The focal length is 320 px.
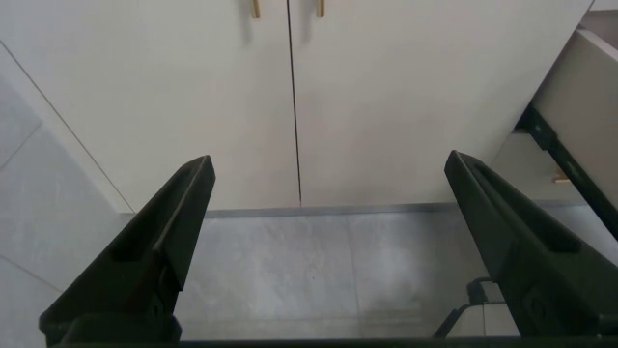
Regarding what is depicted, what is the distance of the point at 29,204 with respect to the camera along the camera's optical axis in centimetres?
50.6

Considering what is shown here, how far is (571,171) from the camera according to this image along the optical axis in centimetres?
48.2

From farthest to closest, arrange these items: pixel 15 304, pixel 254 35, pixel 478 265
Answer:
1. pixel 478 265
2. pixel 15 304
3. pixel 254 35

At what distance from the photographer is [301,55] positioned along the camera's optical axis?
1.461 feet

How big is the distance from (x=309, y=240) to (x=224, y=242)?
0.690 feet

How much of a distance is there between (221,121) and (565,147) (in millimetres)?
551

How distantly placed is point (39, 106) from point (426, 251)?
0.818 meters

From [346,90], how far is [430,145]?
21.8 centimetres

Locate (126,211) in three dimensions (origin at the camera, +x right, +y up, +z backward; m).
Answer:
(-0.401, -0.077, -0.701)

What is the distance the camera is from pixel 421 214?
2.775 ft

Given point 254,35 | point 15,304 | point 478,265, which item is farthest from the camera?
point 478,265

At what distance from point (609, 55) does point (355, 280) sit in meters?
0.583

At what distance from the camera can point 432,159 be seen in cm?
63.2

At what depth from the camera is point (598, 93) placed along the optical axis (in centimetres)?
43.6

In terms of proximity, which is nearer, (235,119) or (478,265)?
(235,119)

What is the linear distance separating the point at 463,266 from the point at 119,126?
780 millimetres

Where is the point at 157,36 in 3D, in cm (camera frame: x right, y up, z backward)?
(-19.5, 18.3, -41.2)

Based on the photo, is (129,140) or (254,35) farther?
(129,140)

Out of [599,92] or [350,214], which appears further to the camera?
[350,214]

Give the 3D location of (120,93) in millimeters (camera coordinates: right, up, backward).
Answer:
(-282, 125, -474)

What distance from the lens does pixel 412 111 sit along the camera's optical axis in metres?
0.535

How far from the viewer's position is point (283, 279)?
724 millimetres

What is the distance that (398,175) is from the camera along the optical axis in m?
0.663
